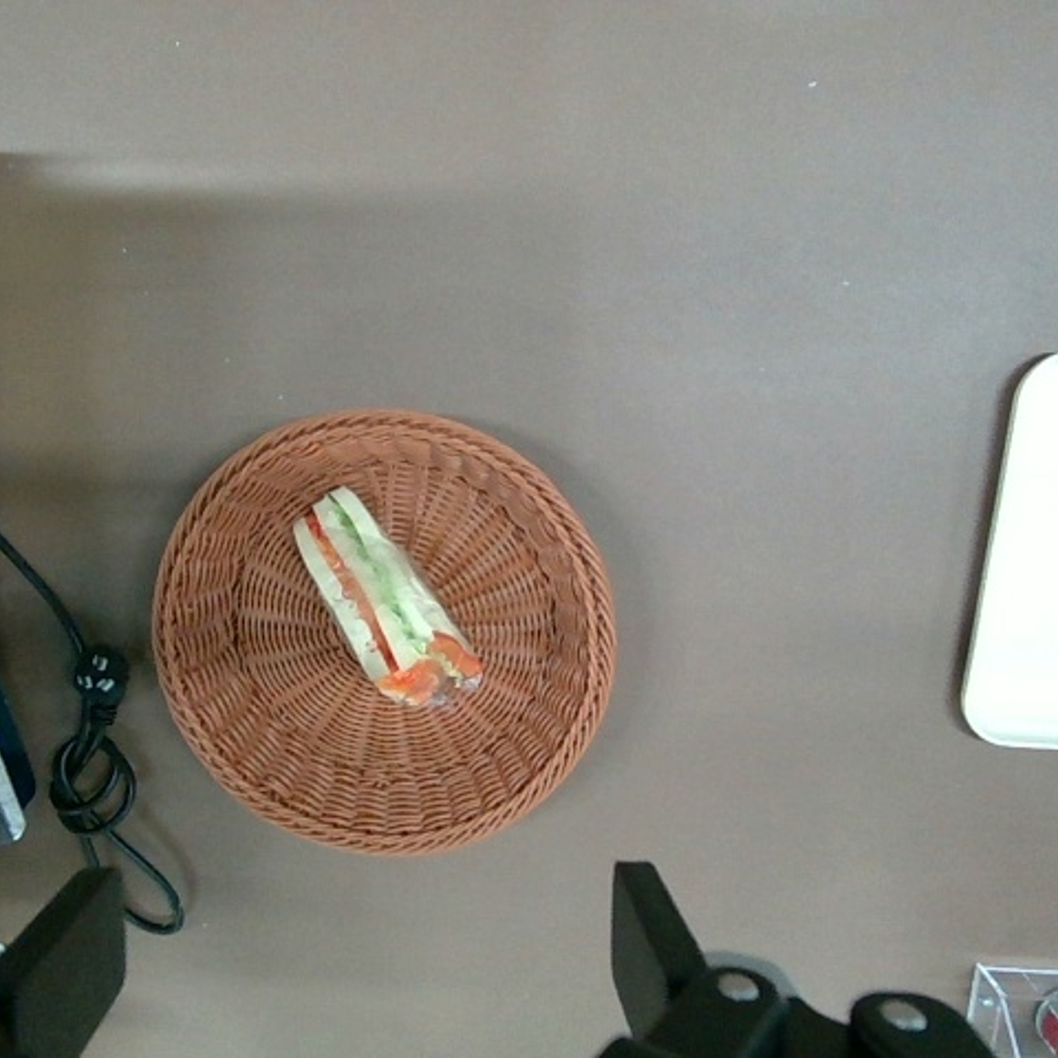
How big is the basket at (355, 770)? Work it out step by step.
Actual size ≈ 29.2 cm
Edges: (155, 632), (613, 632)
Apparent size = 613 − 155 = 458 px
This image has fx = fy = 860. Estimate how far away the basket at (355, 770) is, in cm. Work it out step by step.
Distance = focal length × actual size / apparent size = 860 × 29.2 / 458 = 54.8 cm
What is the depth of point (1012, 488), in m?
0.554
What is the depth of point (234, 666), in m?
0.583
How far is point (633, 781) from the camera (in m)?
0.606
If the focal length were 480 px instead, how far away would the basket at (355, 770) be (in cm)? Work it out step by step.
Distance = focal length × actual size / apparent size = 480 × 29.2 / 458 = 30.6 cm
